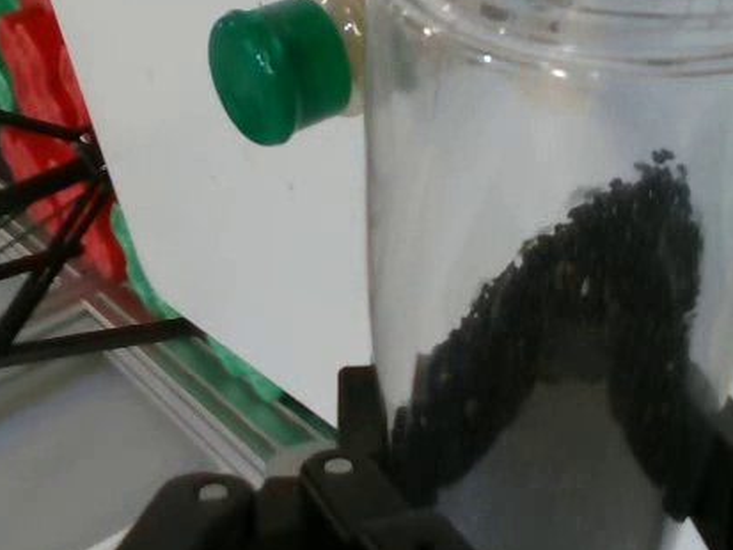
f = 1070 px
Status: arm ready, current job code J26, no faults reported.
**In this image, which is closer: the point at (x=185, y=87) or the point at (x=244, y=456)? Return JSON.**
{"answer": "point at (x=185, y=87)"}

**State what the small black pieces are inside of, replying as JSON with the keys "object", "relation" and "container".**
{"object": "small black pieces", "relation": "in", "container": "clear jar"}

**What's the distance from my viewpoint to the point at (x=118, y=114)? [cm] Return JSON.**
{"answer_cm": 68.6}

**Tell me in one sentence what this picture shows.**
A close-up view of a clear jar holding small dark pieces, with black gripper parts below it and a green-capped container behind it.

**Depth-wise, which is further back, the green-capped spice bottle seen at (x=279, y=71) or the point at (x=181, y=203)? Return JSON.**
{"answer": "point at (x=181, y=203)"}

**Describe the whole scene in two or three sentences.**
A clear jar partly filled with small black pieces stands close to the camera, with black gripper parts along the bottom edge. Behind it is a white surface with a green-capped container near the top. On the left are black bars and patches of red and green.

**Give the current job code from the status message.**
The job code is J26.

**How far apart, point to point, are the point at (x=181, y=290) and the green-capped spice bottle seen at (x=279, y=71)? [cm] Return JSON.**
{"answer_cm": 48.8}

